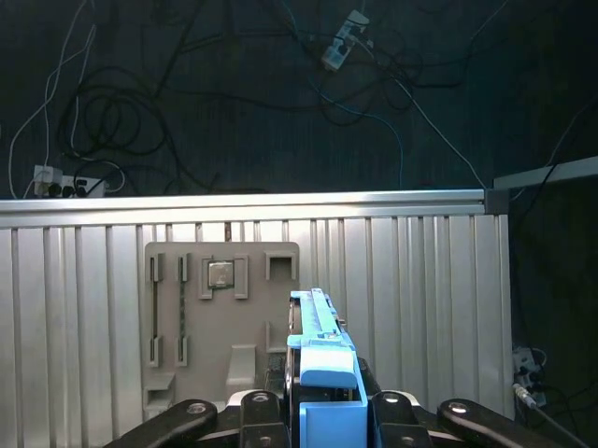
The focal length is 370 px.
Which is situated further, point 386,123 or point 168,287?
point 386,123

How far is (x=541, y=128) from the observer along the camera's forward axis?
58.05 inches

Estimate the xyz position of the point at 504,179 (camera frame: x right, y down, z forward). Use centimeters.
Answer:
(78.0, -18.8, 139.6)

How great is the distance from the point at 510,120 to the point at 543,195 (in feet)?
1.07

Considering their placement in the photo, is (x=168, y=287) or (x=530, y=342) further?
(x=530, y=342)

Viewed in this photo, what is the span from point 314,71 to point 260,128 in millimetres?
296

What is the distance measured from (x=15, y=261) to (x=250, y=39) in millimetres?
1143

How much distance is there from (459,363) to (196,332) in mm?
384

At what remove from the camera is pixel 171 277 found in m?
0.49

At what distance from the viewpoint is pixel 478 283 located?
1.806 feet

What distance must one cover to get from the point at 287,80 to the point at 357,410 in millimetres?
1388

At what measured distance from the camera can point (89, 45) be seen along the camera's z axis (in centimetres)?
129.3

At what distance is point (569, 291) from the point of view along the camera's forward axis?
1479 millimetres

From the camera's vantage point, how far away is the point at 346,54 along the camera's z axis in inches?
54.37

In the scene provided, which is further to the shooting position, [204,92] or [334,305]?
[204,92]

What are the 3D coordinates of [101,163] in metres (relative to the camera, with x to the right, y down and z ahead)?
(-0.699, -0.231, 1.298)

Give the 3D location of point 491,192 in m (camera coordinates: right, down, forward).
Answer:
(0.287, -0.054, 0.546)

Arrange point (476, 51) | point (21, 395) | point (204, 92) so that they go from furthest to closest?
point (476, 51) → point (204, 92) → point (21, 395)

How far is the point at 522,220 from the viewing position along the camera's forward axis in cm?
144.7

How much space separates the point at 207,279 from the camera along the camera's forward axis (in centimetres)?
49.2

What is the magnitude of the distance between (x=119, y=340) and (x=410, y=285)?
41.5 cm

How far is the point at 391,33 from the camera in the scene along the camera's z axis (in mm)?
1400

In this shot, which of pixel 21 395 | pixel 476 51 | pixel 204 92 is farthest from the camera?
pixel 476 51
